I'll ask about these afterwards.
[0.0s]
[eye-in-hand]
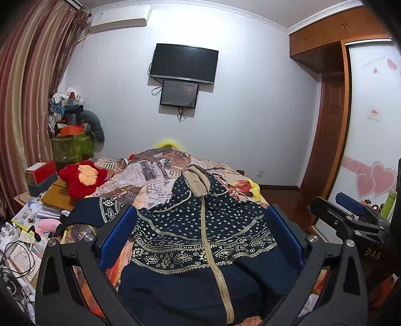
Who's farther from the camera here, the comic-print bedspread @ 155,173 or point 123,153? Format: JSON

{"result": "point 123,153"}

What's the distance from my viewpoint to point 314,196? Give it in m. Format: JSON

{"result_m": 1.84}

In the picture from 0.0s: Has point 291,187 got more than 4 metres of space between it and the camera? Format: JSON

{"result": false}

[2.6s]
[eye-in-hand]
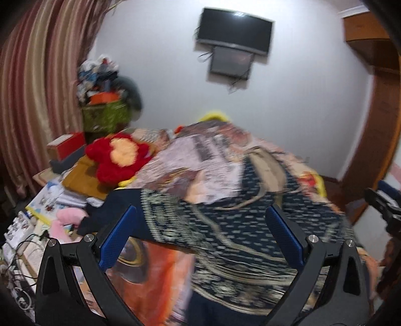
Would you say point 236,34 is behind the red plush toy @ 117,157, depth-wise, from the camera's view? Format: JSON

{"result": true}

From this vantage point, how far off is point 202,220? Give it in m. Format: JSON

{"result_m": 0.40}

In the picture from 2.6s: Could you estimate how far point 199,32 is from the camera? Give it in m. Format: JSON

{"result_m": 1.12}

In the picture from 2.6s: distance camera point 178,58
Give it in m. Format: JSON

{"result_m": 1.33}

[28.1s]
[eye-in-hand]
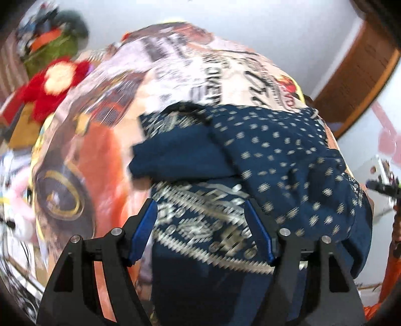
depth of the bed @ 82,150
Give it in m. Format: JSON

{"result_m": 0.20}

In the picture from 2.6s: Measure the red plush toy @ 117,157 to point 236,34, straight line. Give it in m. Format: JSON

{"result_m": 1.50}

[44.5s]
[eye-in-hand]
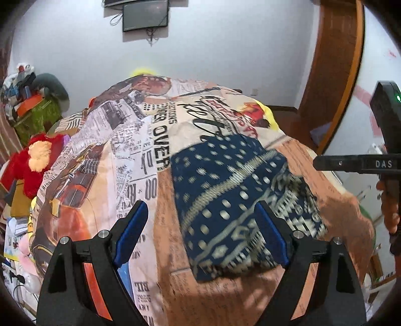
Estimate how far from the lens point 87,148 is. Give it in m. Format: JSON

{"result_m": 0.38}

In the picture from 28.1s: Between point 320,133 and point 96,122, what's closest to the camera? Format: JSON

{"result": "point 96,122"}

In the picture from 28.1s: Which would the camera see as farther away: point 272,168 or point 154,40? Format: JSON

{"result": "point 154,40"}

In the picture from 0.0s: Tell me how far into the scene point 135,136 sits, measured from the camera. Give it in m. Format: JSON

{"result_m": 1.74}

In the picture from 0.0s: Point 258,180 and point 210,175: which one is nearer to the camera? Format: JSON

{"result": "point 210,175"}

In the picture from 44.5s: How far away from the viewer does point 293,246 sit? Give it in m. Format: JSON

{"result_m": 0.06}

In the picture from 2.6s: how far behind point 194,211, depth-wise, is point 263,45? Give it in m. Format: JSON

{"result_m": 0.68}

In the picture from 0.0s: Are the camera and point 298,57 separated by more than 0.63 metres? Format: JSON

{"result": true}

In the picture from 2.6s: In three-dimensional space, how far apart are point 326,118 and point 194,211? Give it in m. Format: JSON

{"result_m": 2.00}

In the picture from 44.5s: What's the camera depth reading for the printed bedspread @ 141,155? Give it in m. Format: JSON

{"result_m": 0.39}

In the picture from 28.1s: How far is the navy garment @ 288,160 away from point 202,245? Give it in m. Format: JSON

{"result_m": 0.19}

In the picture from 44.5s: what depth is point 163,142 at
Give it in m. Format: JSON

{"result_m": 0.39}

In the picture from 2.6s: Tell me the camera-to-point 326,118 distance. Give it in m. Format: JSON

{"result_m": 1.41}

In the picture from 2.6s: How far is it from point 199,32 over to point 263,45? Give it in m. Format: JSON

{"result_m": 0.65}

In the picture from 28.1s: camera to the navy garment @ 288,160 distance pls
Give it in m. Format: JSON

{"result_m": 0.23}

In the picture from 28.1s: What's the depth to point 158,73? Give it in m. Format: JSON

{"result_m": 0.36}

